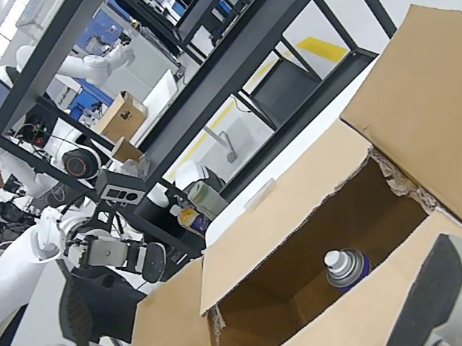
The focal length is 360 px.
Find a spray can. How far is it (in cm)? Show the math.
Pixel: (344, 266)
Edge pixels: (325, 274), (370, 264)
Apparent size = sqrt((370 - 325)**2 + (274 - 264)**2) = 46 px
Physical size ~ 4.0 cm
Distance from the camera = focal length * physical size / apparent size = 360 * 4.0 / 46 = 31.3 cm
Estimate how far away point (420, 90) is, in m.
0.29
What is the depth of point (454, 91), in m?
0.25
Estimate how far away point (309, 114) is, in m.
1.24
